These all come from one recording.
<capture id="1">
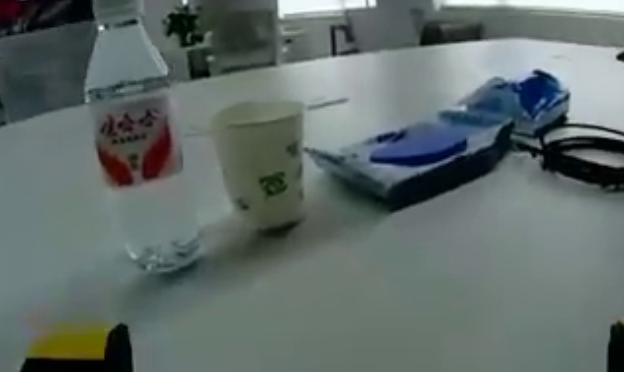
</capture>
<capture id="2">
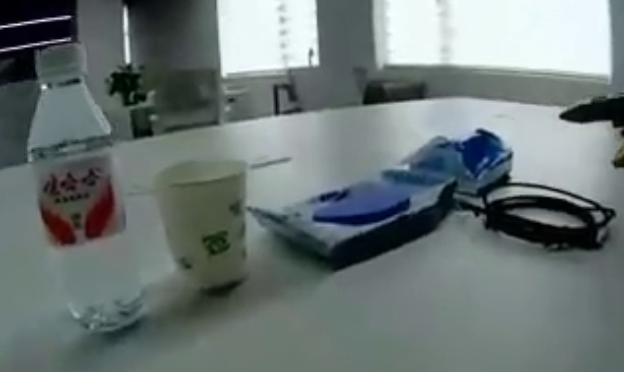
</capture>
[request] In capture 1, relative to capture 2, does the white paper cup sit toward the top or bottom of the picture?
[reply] Top.
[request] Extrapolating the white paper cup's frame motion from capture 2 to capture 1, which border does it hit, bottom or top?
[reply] Top.
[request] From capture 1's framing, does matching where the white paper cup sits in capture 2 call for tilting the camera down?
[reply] No.
